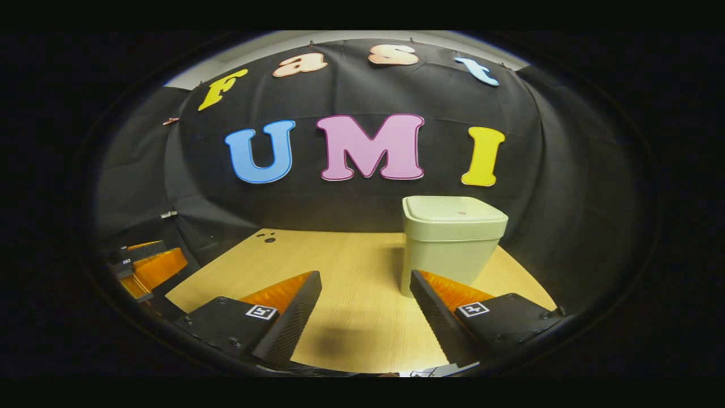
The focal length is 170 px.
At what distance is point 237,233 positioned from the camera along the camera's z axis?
2.284ft

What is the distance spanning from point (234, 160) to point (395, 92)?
0.672m

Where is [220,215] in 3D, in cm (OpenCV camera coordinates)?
(-66.7, -1.1, 57.9)

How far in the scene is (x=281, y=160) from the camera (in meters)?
0.553

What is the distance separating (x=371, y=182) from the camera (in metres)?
0.614

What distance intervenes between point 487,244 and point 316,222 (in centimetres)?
65.8

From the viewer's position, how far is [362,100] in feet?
1.395

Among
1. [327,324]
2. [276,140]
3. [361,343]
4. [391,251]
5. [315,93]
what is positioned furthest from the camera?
[391,251]

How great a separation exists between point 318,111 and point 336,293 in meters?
0.657

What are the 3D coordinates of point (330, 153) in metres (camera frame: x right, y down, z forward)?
(-0.112, -0.253, 0.549)

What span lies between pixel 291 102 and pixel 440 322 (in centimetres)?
69.5

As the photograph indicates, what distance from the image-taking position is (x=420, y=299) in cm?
11.4

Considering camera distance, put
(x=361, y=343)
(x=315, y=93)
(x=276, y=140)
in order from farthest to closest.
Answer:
(x=276, y=140) > (x=315, y=93) > (x=361, y=343)

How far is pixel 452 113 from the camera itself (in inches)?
16.63

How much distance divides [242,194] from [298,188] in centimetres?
27.2

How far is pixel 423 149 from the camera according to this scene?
523 millimetres

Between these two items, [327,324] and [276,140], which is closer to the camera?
[327,324]

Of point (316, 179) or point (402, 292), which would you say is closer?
point (402, 292)

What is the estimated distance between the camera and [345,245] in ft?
2.344

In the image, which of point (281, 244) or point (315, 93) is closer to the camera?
point (315, 93)

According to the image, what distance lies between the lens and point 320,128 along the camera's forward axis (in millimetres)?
491

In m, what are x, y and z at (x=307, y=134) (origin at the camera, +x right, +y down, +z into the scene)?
(-0.192, -0.326, 0.502)

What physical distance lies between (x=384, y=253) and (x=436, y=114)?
0.625 metres
